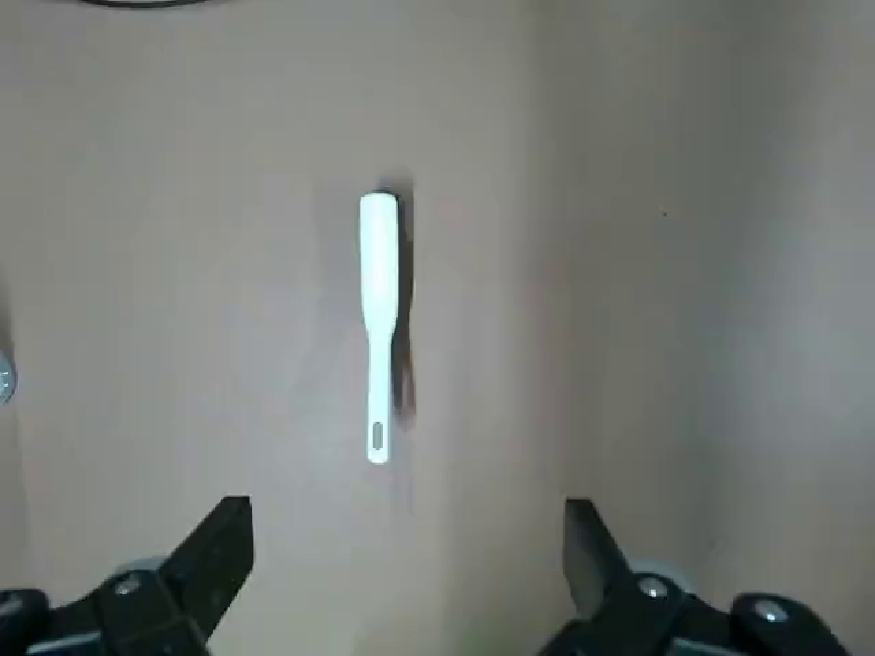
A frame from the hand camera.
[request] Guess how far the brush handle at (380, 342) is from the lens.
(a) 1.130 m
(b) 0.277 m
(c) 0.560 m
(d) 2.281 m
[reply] c
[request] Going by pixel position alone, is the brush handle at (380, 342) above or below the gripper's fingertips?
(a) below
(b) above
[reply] b
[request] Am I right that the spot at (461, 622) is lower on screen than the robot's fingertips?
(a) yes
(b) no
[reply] a
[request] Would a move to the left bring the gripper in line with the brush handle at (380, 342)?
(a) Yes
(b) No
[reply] a
